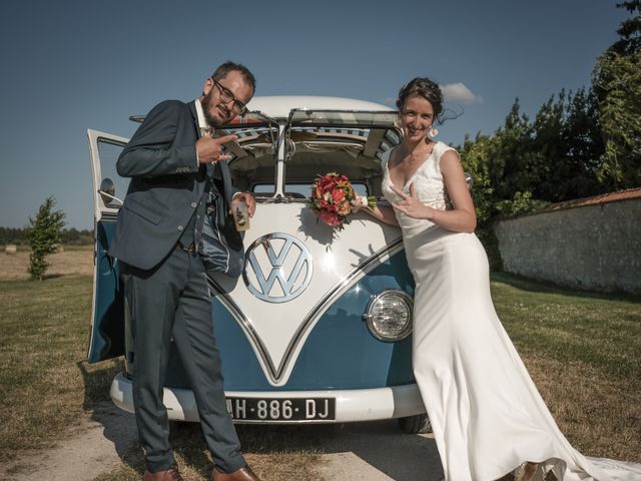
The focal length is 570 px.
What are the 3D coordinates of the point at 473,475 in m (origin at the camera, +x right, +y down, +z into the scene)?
(0.73, 1.13, 2.74)

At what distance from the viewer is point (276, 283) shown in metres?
3.17

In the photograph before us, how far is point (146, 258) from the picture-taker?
2.64m

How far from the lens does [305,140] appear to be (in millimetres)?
4344

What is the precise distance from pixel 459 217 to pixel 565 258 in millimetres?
15733

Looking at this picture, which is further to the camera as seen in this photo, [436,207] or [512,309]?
[512,309]

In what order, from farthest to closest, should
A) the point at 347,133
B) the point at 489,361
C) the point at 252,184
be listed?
1. the point at 252,184
2. the point at 347,133
3. the point at 489,361

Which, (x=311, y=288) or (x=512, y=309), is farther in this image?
(x=512, y=309)

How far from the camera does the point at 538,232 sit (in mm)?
19172

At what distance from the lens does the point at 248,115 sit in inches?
154

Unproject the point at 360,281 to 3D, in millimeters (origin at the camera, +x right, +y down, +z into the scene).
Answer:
(220, 226, 3176)

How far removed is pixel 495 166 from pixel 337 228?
73.9ft

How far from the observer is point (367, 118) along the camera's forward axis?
13.0 ft

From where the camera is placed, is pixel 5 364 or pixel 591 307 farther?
pixel 591 307

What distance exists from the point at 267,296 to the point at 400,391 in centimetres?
88

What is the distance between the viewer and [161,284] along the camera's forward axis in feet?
8.95

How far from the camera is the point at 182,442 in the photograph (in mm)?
3676

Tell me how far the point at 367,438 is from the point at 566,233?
1523cm

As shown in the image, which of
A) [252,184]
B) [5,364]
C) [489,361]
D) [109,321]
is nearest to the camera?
[489,361]

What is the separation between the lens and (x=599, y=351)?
653 cm

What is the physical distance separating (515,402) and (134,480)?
2.03 metres

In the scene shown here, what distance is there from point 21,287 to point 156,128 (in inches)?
934

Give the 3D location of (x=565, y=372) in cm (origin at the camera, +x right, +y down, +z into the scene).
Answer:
(237, 128, 553)
